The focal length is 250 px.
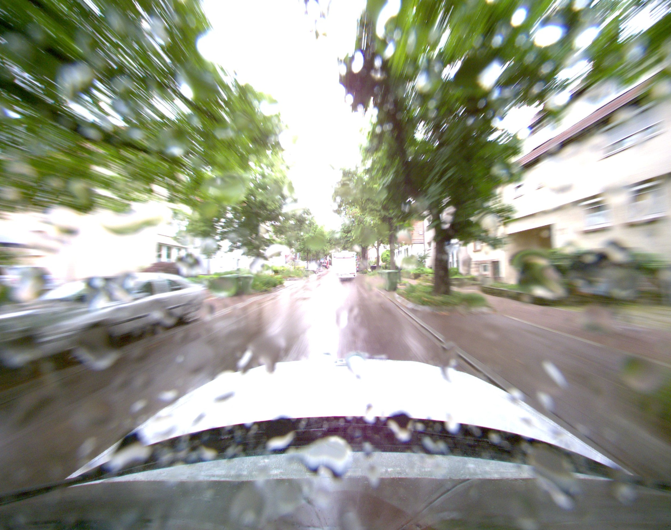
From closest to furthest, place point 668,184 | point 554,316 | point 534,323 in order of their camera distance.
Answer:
point 534,323 → point 554,316 → point 668,184

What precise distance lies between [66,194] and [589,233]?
1793 centimetres

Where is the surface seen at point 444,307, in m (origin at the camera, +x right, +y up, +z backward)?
(3.09, -1.28, -7.42)

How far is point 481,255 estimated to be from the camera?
18.1m

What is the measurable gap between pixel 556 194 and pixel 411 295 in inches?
371

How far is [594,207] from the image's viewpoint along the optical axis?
10769mm

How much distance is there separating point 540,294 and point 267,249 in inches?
586

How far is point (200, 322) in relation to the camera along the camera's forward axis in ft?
23.1

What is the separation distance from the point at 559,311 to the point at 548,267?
2472 mm

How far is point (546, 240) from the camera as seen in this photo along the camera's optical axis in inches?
598

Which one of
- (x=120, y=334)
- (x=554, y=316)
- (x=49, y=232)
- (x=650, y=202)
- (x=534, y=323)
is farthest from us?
(x=49, y=232)

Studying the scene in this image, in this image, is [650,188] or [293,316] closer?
[293,316]

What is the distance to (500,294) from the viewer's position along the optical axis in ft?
33.7

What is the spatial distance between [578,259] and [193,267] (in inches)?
723

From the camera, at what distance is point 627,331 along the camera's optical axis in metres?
5.02

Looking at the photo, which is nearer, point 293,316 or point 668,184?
point 293,316

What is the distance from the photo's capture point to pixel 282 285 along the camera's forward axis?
17.9 meters

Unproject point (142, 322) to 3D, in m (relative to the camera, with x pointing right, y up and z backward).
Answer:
(-4.20, -1.24, -5.33)

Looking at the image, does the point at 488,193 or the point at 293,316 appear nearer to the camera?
the point at 293,316

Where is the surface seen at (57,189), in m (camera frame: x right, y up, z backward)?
(-6.90, 1.79, -6.13)

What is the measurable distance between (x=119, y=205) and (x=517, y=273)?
753 inches

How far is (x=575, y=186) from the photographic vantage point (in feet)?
36.3

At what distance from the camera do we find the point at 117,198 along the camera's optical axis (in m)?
7.16
